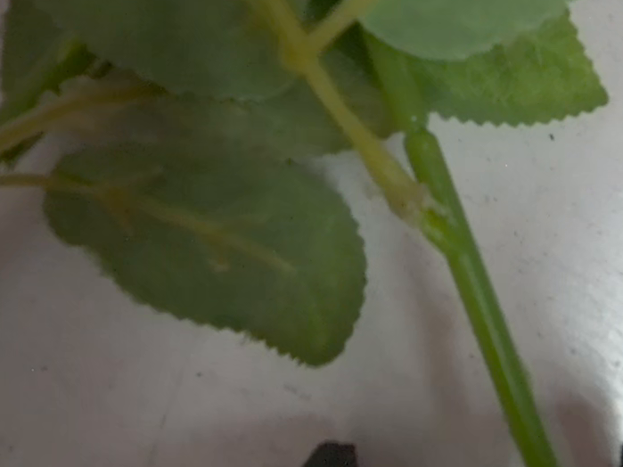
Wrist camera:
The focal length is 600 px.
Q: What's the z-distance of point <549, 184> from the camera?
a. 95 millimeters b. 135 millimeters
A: a
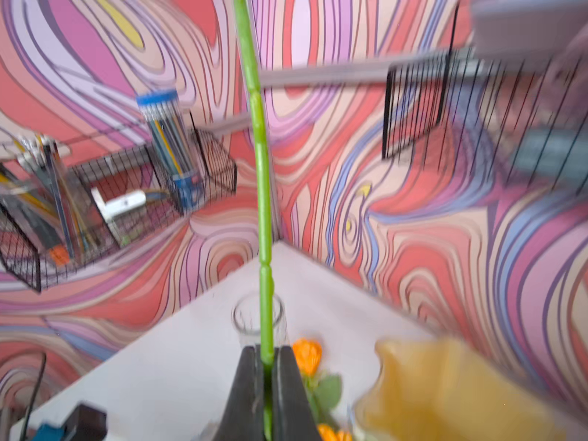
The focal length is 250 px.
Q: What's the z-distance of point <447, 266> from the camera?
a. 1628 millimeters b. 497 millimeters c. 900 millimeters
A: b
